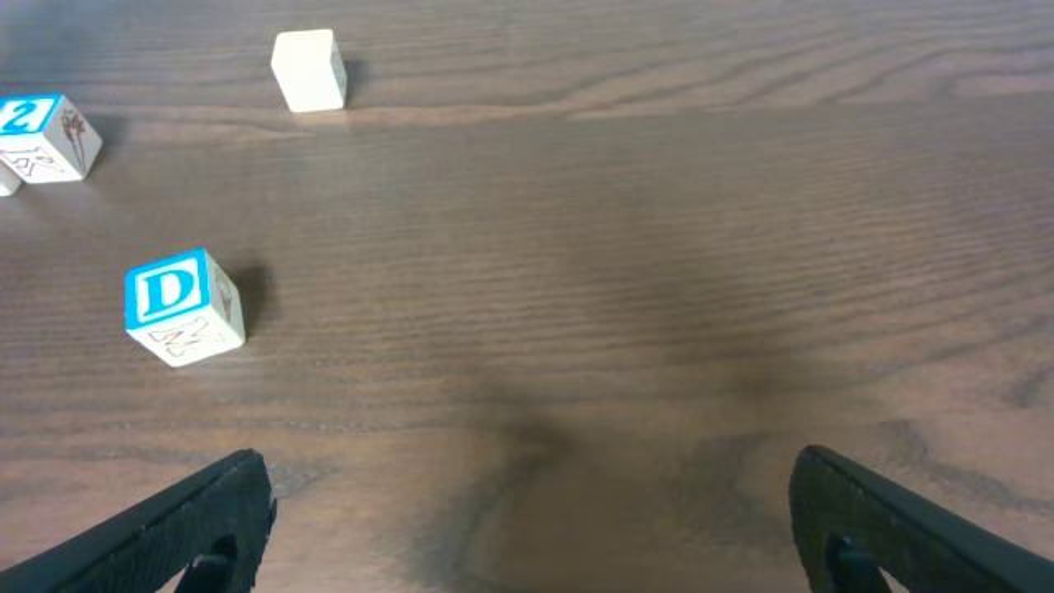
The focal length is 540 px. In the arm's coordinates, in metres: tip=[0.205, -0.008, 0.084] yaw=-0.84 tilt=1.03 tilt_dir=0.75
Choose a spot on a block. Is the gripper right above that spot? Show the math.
Block: pixel (185, 322)
Going straight down, the gripper lands at: (527, 566)
Offset right in the picture: about -0.126 m
Offset up in the picture: about 0.075 m
Picture right, in the arm's axes = (cos(yaw), sin(yaw)) = (cos(-0.84), sin(-0.84)) = (0.667, -0.745)
Picture up, in the arm's axes = (-sin(yaw), cos(yaw)) = (0.745, 0.667)
Move = offset right * picture right + offset up * picture up = -0.126 * (0.667, -0.745) + 0.075 * (0.745, 0.667) = (-0.028, 0.144) m
New position = tip + move = (0.205, -0.008) + (-0.028, 0.144) = (0.177, 0.136) m
Distance to move = sqrt((-0.028)^2 + 0.144^2) = 0.147 m
Lined up (within 0.02 m)? 0.147 >= 0.02, so no
